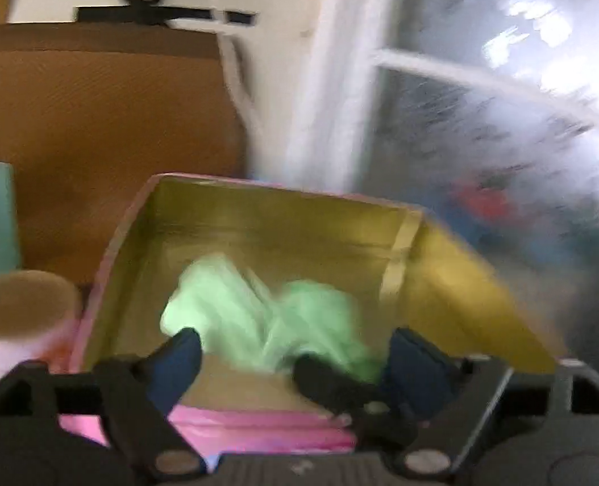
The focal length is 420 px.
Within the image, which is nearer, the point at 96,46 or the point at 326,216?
the point at 96,46

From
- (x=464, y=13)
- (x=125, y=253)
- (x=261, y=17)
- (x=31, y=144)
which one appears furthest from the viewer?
(x=261, y=17)

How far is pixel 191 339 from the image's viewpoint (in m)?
0.131

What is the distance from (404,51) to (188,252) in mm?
380

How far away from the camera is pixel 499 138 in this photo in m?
0.447

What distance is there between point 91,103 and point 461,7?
1.453 ft

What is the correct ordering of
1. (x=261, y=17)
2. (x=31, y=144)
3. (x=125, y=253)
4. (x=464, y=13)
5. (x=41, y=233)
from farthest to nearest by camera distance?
(x=261, y=17), (x=464, y=13), (x=41, y=233), (x=31, y=144), (x=125, y=253)

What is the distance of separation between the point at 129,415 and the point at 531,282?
490 mm

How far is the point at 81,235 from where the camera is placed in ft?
1.386

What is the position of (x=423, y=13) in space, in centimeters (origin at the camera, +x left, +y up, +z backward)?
(-16.2, 30.0, -48.2)

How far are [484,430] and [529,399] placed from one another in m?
0.023

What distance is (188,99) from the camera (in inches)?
17.60

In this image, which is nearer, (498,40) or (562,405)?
(562,405)

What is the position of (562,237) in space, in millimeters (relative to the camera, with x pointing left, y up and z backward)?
(-296, 5, -411)

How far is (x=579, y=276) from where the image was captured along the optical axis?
40.4cm

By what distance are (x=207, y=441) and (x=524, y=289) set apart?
42.6 cm

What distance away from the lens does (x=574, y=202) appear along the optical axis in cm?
39.4

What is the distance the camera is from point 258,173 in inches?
23.54

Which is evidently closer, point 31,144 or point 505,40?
point 31,144

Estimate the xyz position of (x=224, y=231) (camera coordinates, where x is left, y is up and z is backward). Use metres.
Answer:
(0.081, 0.012, -0.455)

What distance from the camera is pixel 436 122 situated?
504 mm

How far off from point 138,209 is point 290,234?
0.186 metres

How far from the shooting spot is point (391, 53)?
0.530 meters
